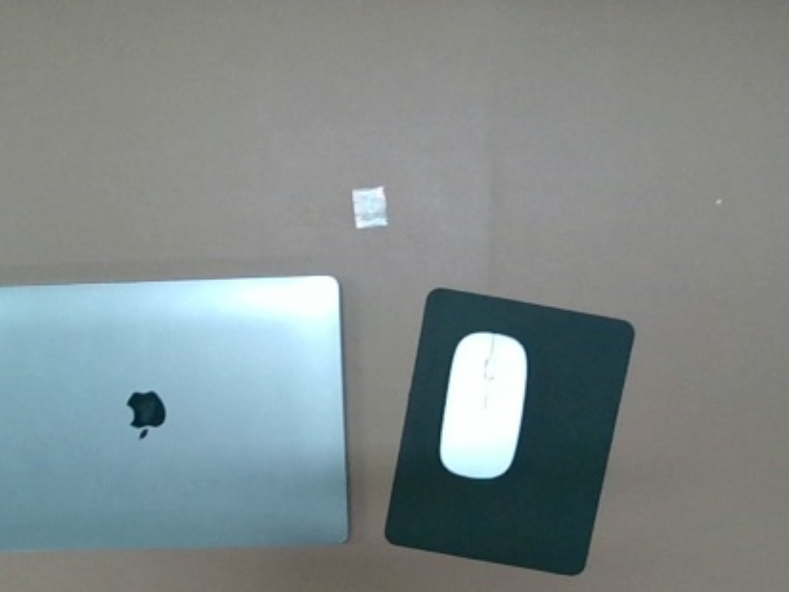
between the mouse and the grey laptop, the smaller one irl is the mouse.
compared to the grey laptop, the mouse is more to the right in this shot.
